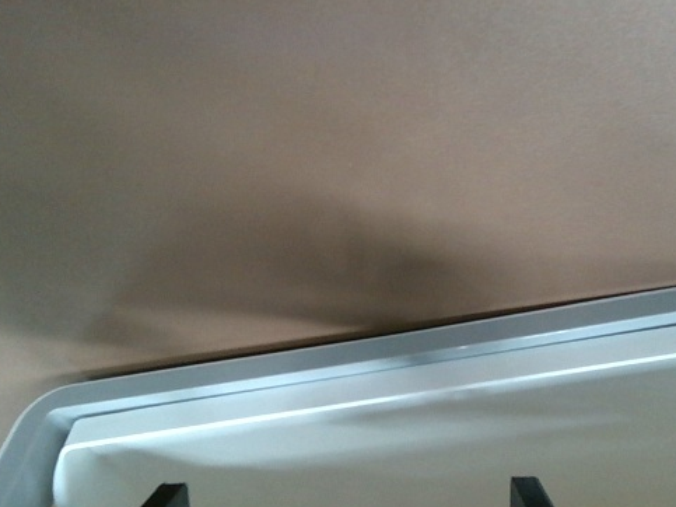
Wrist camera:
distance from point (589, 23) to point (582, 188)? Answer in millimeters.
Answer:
46 millimeters.
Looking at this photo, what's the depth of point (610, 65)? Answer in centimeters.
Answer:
12.8 centimeters.
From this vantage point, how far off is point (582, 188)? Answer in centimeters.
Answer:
15.0 centimeters.
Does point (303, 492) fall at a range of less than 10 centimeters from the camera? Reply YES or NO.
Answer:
NO.
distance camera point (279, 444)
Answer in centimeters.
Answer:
19.1 centimeters.
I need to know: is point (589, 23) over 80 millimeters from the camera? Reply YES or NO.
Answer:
YES.
